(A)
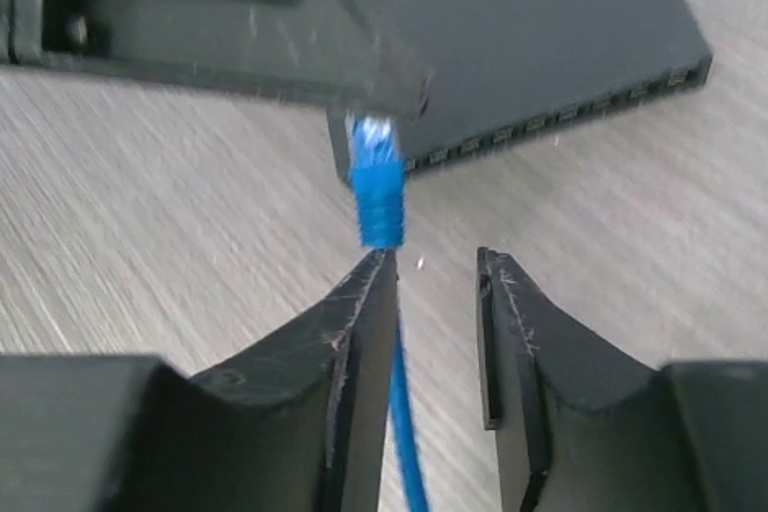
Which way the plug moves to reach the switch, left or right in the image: right.
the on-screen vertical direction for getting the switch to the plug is down
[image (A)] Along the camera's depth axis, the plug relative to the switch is closer.
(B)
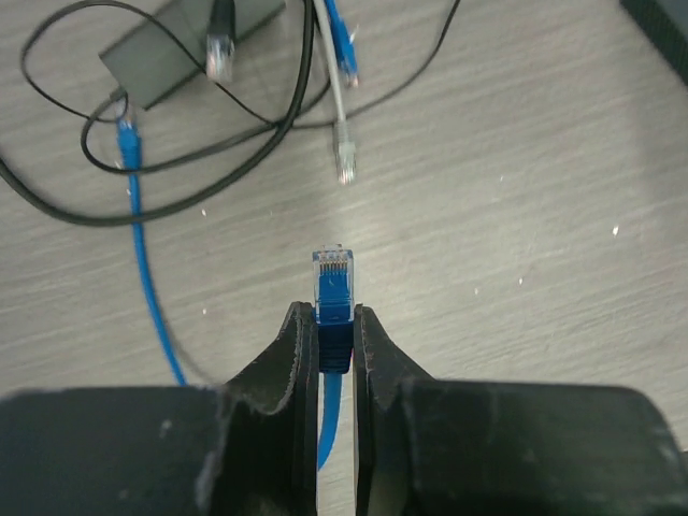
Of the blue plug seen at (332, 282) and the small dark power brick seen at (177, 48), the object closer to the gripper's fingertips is the blue plug.
